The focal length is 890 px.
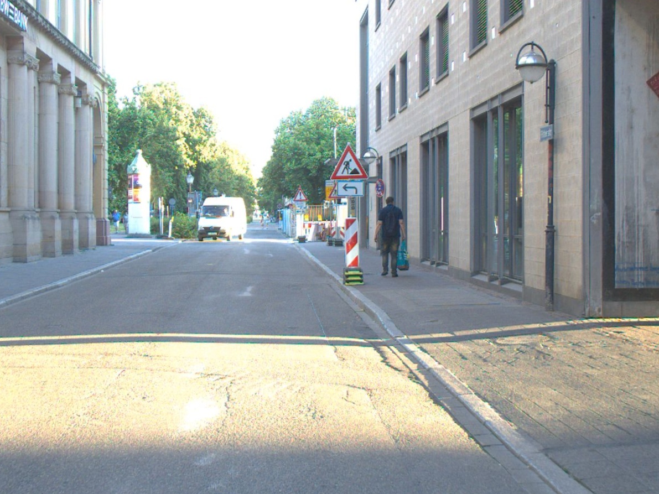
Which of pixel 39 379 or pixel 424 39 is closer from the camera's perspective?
pixel 39 379

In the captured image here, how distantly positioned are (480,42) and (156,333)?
9.99 metres

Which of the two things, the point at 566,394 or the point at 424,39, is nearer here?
the point at 566,394

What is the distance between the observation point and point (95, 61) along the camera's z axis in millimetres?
38432

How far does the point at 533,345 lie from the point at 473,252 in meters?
8.35

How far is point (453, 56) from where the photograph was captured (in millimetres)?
20327

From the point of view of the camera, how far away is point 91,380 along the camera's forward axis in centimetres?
846

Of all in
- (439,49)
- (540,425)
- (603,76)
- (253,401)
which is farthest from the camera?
(439,49)

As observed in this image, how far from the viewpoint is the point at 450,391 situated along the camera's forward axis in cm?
816

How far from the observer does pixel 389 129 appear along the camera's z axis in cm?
3061

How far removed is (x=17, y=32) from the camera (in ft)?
81.3

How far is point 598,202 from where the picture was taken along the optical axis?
1201cm

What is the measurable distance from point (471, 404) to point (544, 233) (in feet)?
22.5

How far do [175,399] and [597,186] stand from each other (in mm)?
6875

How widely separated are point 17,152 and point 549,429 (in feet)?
73.3

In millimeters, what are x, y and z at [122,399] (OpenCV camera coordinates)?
(-1735, 1212, 7434)

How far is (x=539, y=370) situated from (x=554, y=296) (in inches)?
178

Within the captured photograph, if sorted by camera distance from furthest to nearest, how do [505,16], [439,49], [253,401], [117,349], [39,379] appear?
1. [439,49]
2. [505,16]
3. [117,349]
4. [39,379]
5. [253,401]

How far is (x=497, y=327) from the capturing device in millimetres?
11966

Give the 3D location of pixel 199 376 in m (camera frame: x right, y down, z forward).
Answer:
(-1.28, 1.21, 8.76)

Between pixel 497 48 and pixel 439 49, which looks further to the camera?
pixel 439 49

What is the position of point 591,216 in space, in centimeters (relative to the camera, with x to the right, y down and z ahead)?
(347, -40, 1201)

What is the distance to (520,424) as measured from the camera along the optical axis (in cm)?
679
